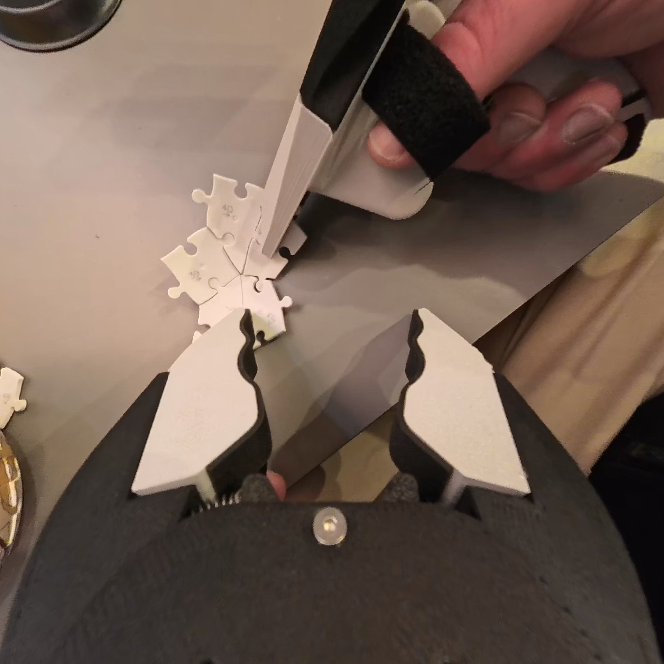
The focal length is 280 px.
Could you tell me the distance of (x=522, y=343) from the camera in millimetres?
170

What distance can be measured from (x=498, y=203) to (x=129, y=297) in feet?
0.662

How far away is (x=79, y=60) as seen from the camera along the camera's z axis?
0.162 m

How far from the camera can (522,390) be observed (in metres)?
0.162

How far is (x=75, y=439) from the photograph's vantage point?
0.461 ft

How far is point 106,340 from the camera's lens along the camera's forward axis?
0.145 m

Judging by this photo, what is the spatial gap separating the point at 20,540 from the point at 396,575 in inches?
7.78

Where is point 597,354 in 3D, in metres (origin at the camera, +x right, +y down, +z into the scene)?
(0.145, 0.012, 0.152)

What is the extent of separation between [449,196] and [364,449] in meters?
0.140

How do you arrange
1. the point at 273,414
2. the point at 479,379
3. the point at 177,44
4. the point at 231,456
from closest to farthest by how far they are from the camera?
1. the point at 231,456
2. the point at 479,379
3. the point at 273,414
4. the point at 177,44

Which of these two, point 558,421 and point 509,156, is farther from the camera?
point 558,421

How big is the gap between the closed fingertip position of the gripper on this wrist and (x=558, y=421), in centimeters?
13.1

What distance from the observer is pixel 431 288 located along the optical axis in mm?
144

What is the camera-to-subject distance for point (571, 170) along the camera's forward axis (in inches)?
4.35

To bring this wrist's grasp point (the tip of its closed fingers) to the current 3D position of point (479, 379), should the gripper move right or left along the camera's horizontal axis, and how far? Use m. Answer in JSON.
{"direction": "right", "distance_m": 0.045}

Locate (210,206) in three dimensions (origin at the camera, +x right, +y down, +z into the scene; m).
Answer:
(-0.058, -0.059, 0.132)

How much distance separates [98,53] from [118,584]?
255 millimetres

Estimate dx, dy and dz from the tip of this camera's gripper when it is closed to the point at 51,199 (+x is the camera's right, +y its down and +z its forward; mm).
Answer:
(-156, -63, 11)

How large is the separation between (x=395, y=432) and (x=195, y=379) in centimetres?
6.0

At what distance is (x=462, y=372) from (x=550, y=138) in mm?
91

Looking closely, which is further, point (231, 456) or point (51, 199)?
point (51, 199)

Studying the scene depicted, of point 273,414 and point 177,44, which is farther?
point 177,44

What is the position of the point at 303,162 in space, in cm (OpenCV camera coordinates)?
(-1.0, -6.1, 10.0)

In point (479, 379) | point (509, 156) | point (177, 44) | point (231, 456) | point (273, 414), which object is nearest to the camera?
point (231, 456)

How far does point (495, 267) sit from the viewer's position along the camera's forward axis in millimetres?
144

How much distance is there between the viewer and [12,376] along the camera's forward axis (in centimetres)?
14.2

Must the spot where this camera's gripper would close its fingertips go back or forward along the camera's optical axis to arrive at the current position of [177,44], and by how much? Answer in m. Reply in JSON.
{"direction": "forward", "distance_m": 0.019}
